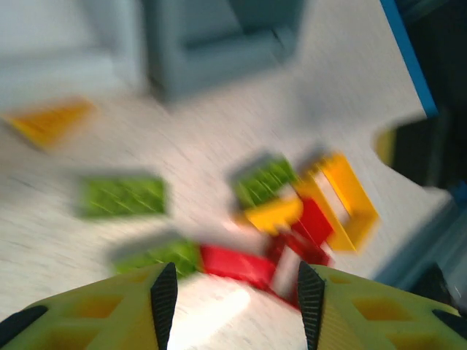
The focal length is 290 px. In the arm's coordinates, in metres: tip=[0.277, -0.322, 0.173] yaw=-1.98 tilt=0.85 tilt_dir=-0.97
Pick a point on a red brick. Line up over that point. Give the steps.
Red brick: pixel (237, 264)
Spot straight below the gripper: (134, 254)
Offset right in the image ≈ 0.078 m
Offset up in the image ≈ -0.008 m
Image right, in the arm's axes = (cos(yaw), sin(yaw)) = (cos(-1.98), sin(-1.98)) = (-0.398, -0.917)
Image up, in the arm's axes = (-sin(yaw), cos(yaw)) = (0.917, -0.398)
Move = offset right × image right + offset up × image up = 0.078 × (-0.398, -0.917) + (-0.008) × (0.917, -0.398) = (-0.038, -0.068) m
New position = tip + move = (0.277, -0.322) + (-0.038, -0.068) = (0.239, -0.390) m
Length of the move = √((-0.038)² + (-0.068)²) = 0.078 m
Lined up already (within 0.02 m)? 0.078 ≥ 0.02, so no
